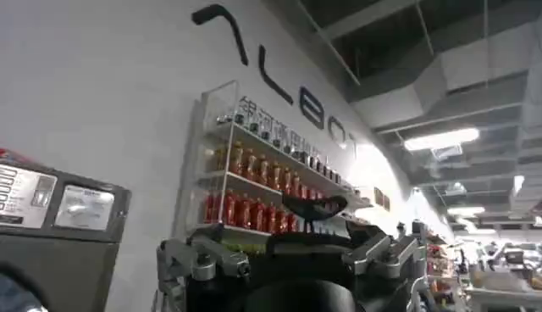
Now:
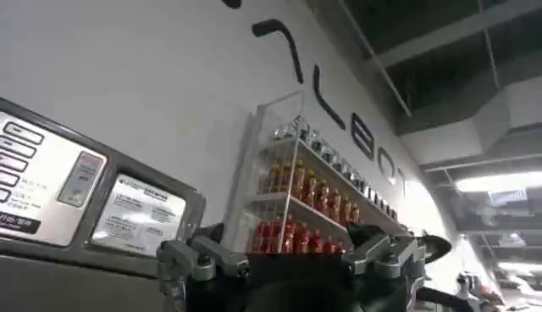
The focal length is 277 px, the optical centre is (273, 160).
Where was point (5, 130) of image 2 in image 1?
out of view
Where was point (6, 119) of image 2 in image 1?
out of view
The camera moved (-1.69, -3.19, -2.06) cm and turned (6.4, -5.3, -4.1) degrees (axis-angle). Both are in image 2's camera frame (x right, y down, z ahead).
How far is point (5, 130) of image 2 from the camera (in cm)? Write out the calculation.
In image 1: out of view, so can't triangulate
Estimated depth ≈ 24.8 cm
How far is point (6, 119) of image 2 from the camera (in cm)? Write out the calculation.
In image 1: out of view, so can't triangulate
Estimated depth ≈ 25.0 cm
